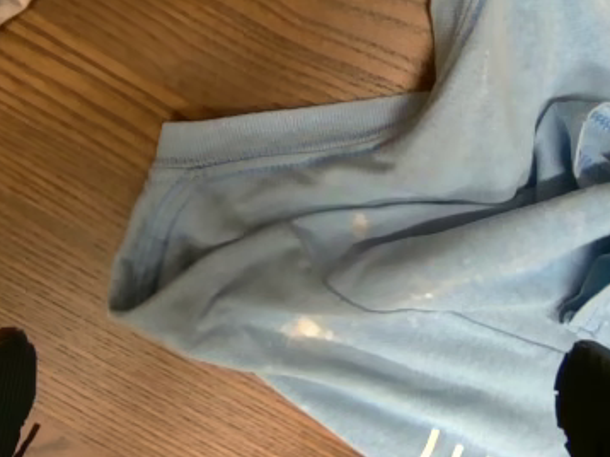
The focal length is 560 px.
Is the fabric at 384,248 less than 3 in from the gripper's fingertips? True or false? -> false
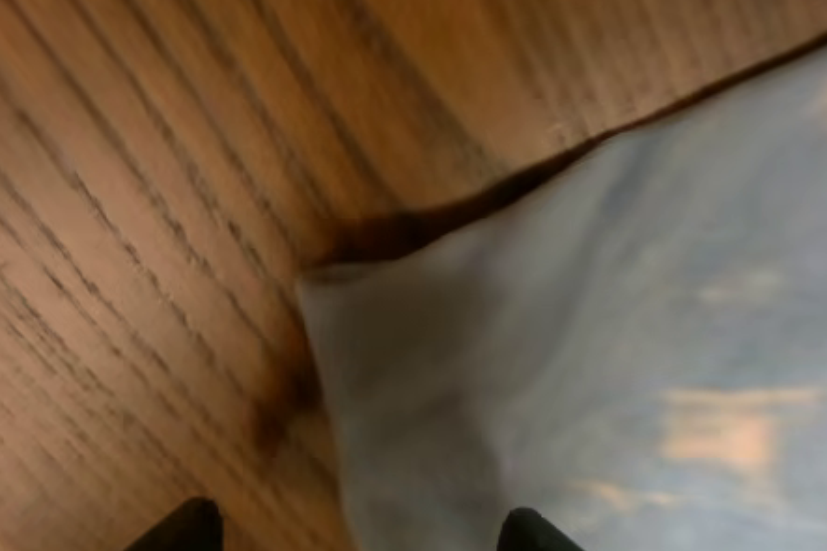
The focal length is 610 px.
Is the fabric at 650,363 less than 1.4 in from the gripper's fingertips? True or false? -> false
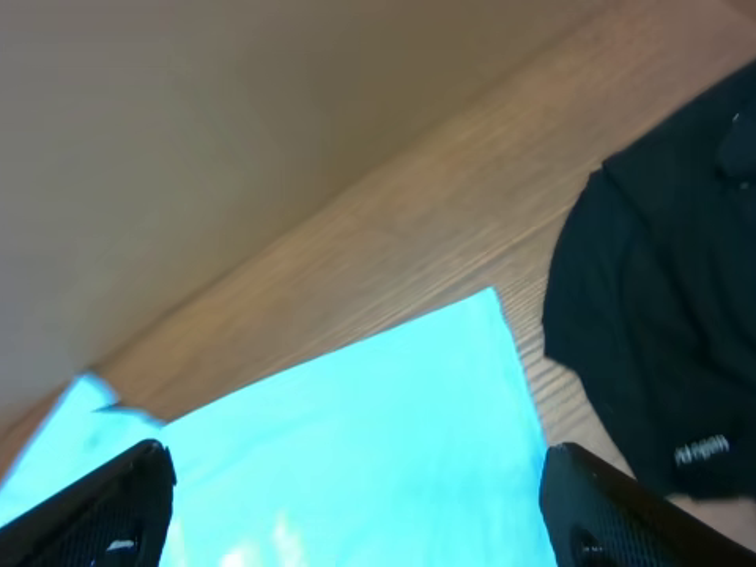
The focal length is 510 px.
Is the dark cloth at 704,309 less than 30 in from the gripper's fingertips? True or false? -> true
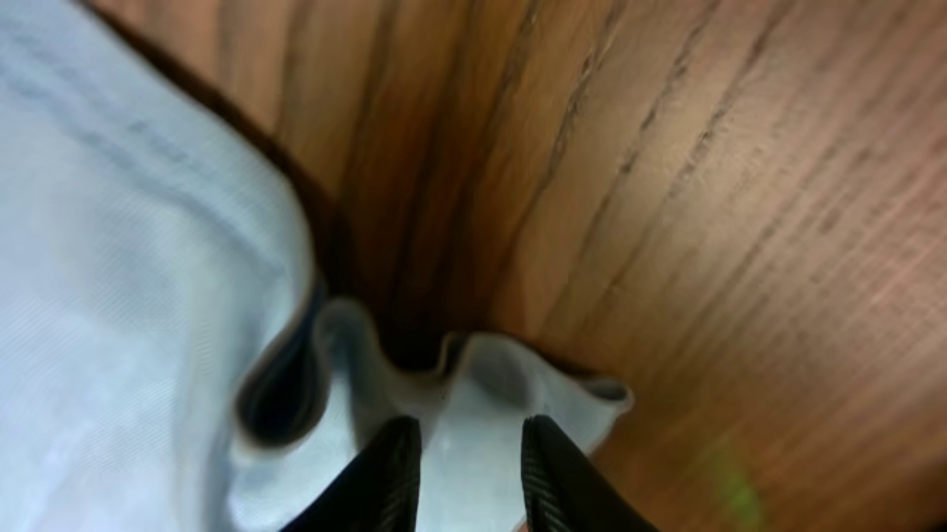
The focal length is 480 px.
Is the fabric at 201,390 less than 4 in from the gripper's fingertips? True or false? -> true
